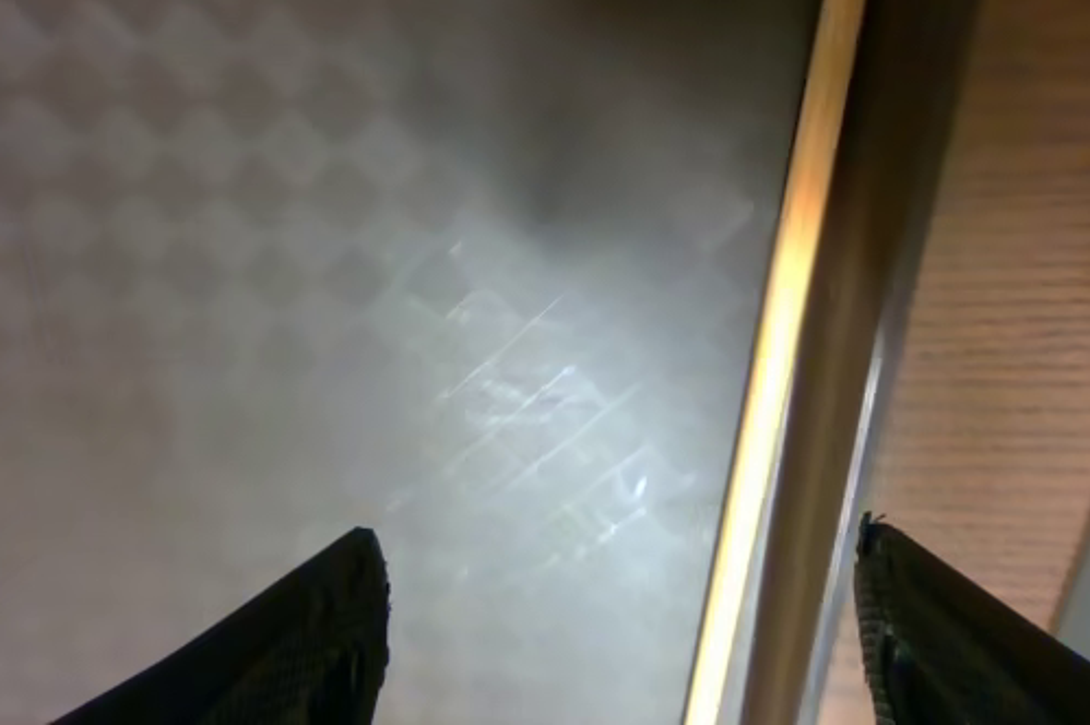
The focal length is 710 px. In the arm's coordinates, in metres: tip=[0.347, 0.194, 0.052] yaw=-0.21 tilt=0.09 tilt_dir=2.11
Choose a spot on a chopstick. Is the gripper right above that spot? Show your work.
Chopstick: at (791, 333)
Going straight down, the gripper lands at: (626, 387)
Gap right in the image: about 0.034 m
Gap up in the image: about 0.013 m
Image right, in the arm's axes = (cos(yaw), sin(yaw)) = (cos(-0.21), sin(-0.21)) = (0.978, -0.208)
Image up, in the arm's axes = (-sin(yaw), cos(yaw)) = (0.208, 0.978)
Move = gap right * image right + gap up * image up = 0.034 * (0.978, -0.208) + 0.013 * (0.208, 0.978) = (0.036, 0.006) m
New position = tip + move = (0.347, 0.194) + (0.036, 0.006) = (0.383, 0.200) m
Distance to move = sqrt(0.036^2 + 0.006^2) = 0.036 m
Lined up (within 0.02 m)? 0.036 >= 0.02, so no
